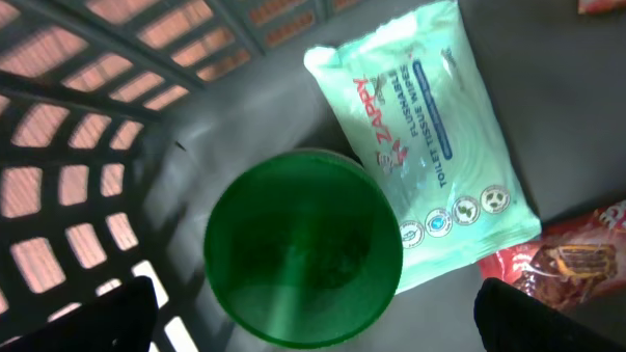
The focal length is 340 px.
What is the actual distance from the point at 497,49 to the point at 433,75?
46mm

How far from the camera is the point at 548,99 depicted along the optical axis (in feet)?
0.580

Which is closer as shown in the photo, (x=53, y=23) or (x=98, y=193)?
(x=53, y=23)

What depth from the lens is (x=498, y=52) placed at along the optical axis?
176 mm

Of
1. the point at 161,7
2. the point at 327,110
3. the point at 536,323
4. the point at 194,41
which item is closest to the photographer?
the point at 536,323

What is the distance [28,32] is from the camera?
0.293ft

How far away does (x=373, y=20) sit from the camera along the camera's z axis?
0.176 metres

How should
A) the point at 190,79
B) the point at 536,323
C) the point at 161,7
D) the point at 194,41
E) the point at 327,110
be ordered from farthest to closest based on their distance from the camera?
the point at 327,110 > the point at 190,79 > the point at 194,41 > the point at 161,7 > the point at 536,323

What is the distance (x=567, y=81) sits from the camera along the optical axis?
17.6cm

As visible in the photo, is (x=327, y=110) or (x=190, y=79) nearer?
(x=190, y=79)

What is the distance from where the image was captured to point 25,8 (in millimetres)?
82

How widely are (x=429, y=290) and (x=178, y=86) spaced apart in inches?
6.75

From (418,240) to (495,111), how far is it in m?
0.081

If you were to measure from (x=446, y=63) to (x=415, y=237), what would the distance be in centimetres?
8.5

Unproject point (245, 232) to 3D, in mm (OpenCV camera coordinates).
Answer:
(-22, 18, 109)

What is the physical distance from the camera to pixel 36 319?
0.400ft

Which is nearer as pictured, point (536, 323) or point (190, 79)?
point (536, 323)

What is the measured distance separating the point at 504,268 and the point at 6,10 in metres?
0.216

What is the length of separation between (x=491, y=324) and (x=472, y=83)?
0.387 ft

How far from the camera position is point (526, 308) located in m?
0.074

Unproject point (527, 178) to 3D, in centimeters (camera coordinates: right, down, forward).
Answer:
(11.6, 0.1, 18.1)

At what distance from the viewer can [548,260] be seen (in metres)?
0.171

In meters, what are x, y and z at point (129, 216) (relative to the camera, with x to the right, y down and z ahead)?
(-0.100, 0.022, 0.182)
